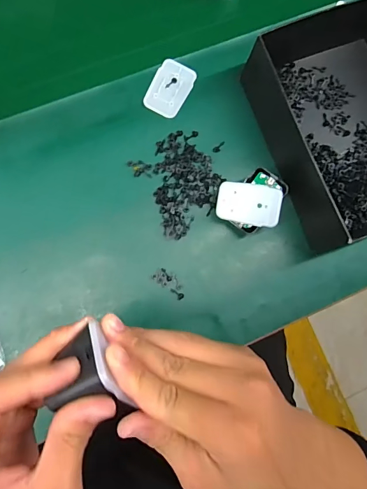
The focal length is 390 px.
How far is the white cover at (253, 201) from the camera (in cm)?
43.0
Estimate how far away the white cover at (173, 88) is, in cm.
46.8
